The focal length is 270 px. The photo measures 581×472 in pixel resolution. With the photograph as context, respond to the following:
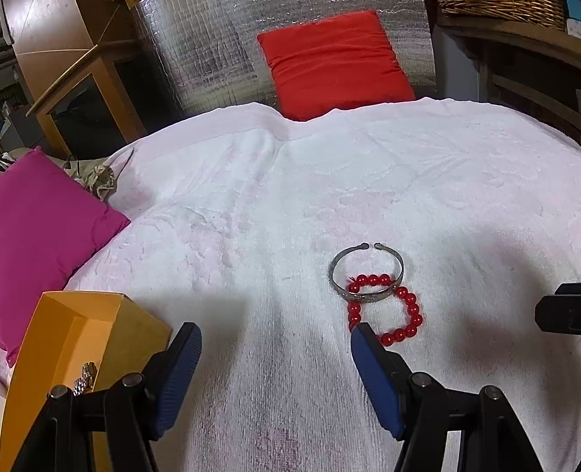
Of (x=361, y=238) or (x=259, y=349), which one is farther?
(x=361, y=238)

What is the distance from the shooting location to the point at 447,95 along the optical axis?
83.9 centimetres

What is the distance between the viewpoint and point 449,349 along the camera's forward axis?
147 millimetres

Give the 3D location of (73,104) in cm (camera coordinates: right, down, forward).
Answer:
(-74.7, -49.0, 62.0)

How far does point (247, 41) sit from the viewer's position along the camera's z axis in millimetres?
739

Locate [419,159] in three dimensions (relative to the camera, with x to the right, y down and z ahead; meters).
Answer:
(0.176, -0.107, 0.323)

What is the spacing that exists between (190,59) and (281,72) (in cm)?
36.4

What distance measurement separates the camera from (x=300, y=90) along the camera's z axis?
0.674 m

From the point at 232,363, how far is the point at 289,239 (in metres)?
0.133

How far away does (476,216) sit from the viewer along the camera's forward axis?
222 mm

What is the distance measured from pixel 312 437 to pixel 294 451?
0.015 m

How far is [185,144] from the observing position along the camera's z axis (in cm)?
52.3

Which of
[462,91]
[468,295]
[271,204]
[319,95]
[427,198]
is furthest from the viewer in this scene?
[462,91]

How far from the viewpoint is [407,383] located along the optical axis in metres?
0.071

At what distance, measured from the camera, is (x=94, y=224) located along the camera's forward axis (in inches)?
16.08

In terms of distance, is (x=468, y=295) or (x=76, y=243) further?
(x=76, y=243)

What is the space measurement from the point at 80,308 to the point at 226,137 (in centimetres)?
40.5

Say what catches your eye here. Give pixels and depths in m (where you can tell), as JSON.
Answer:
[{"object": "open orange box", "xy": [70, 350], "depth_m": 0.221}, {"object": "white towel-covered table", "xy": [274, 202], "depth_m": 0.330}, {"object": "silver open bangle", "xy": [366, 274]}, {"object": "magenta cushion", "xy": [27, 237]}, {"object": "red cushion", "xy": [335, 61], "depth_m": 0.650}, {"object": "red bead bracelet", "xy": [387, 310]}]
